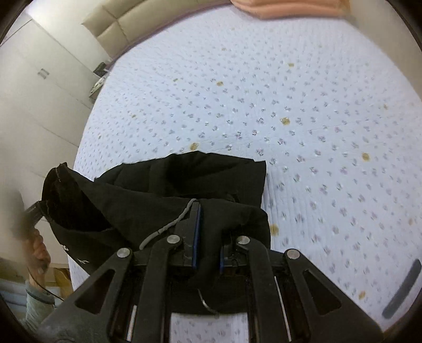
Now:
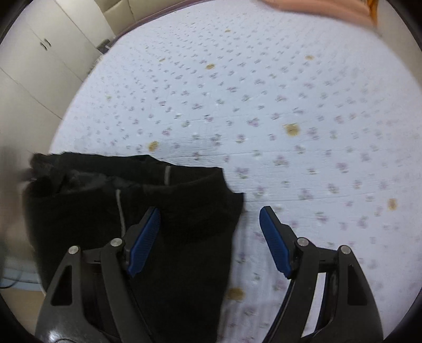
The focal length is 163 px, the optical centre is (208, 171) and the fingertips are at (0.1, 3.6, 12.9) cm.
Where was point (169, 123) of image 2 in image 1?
[201, 129]
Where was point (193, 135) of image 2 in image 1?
[223, 135]
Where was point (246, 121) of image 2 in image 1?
[255, 121]
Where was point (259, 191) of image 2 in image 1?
[272, 161]
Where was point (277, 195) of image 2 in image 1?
[283, 161]
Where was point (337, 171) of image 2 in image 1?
[319, 142]
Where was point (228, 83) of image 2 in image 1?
[237, 96]
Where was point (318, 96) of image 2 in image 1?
[301, 94]
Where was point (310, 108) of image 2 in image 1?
[296, 104]
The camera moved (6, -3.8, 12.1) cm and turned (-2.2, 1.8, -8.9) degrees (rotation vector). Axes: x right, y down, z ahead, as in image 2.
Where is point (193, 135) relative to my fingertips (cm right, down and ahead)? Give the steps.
Match in image 1: (223, 135)
Lens distortion: small
Corrected for the turn = (223, 135) rotated by (2.2, -1.8, 8.9) degrees = (224, 131)
Disparity in x = 224 - 193 = 31 px
Pixels from centre = 224 - 208 = 16 px
Depth = (focal length * move right - pixels from centre * move ahead) / disparity = (163 * 6 - 16 * 12.1) / 31 = (978 - 193.6) / 31 = 784.4 / 31 = 25.3 cm
Right of the camera = (x - centre x) * depth / focal length = (193 - 208) * 25.3 / 163 = -2.3 cm
Down from the camera = (y - centre y) * depth / focal length = (135 - 171) * 25.3 / 163 = -5.6 cm
From the fingertips = (right, down, depth) - fingertips = (-2.3, -5.6, 25.3) - (0.1, 3.6, 12.9) = (-2.4, -9.2, 12.4) cm
Between the fingers? no
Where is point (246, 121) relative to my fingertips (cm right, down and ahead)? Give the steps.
Match in image 1: (255, 121)
Lens distortion: too large to triangulate
Estimated depth: about 23.9 cm
Right of the camera: about 5.8 cm
Down from the camera: about -7.7 cm
From the fingertips = (right, down, depth) - fingertips = (5.8, -7.7, 23.9) - (0.1, 3.6, 12.9) = (5.7, -11.3, 11.0) cm
Between the fingers? no
